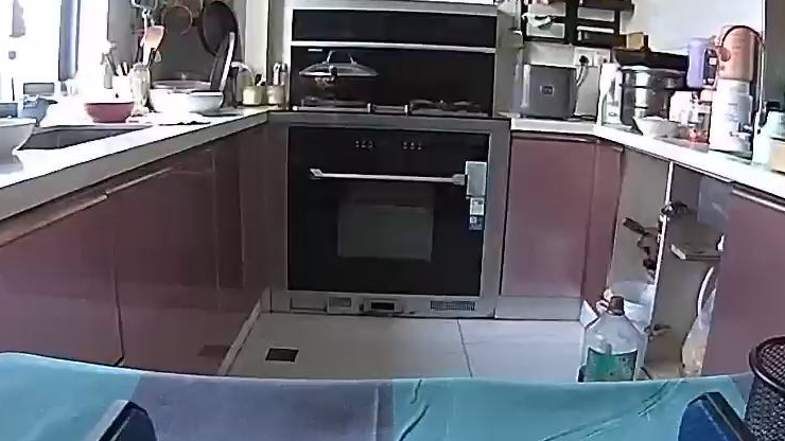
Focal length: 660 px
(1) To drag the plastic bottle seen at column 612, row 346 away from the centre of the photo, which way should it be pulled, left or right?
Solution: Right
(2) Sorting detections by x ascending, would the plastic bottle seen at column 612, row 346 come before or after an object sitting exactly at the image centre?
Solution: After
